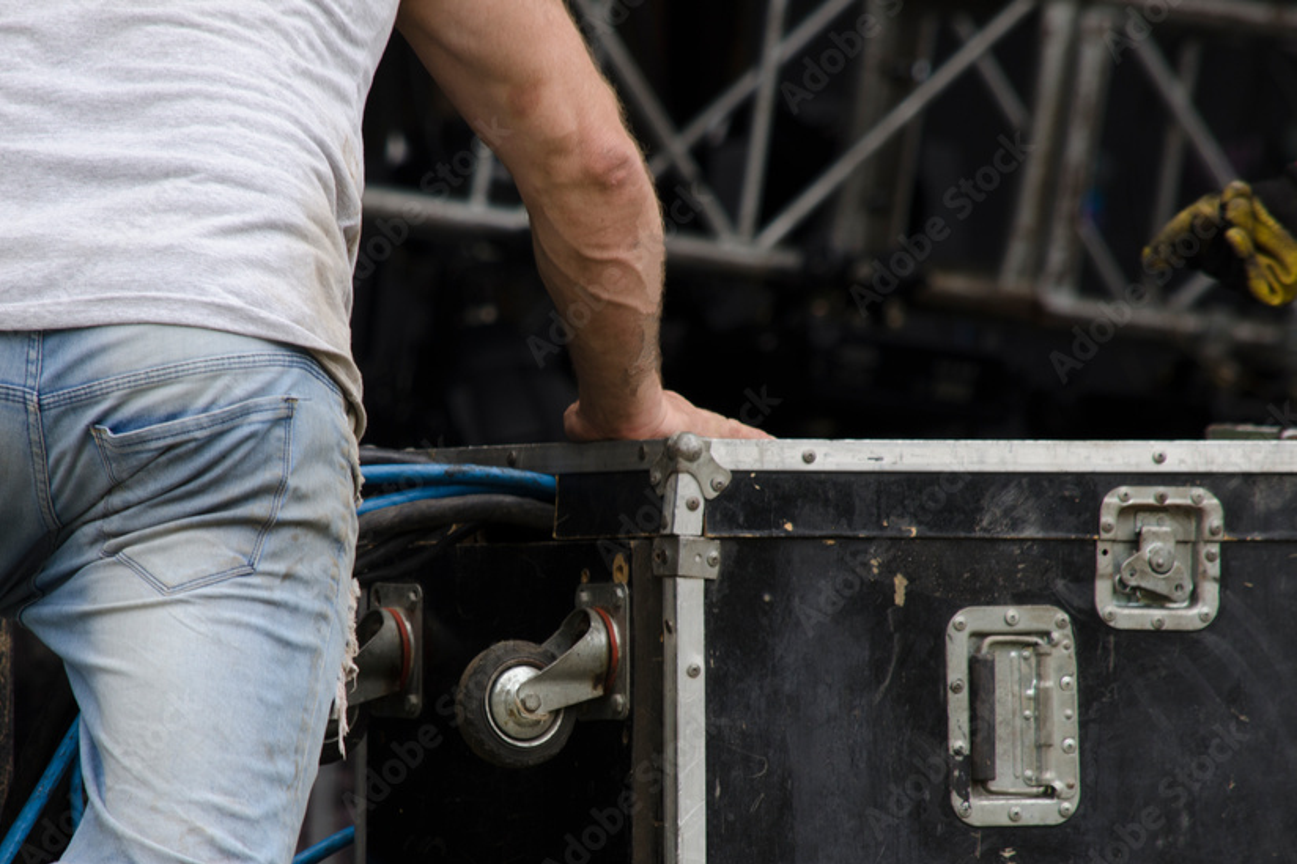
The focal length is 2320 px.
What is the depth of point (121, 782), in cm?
168.0
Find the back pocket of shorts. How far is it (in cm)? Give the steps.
Pixel: (197, 491)
Edge pixels: (107, 556), (296, 403)
Size in pixels = √((296 − 107)² + (556 − 403)²) = 243 px
True size ≈ 18.0 cm
Depth = focal length × true size / size in pixels = 2320 × 18.0 / 243 = 171.9 cm
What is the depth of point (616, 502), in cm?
214.5
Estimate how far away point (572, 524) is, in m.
2.195
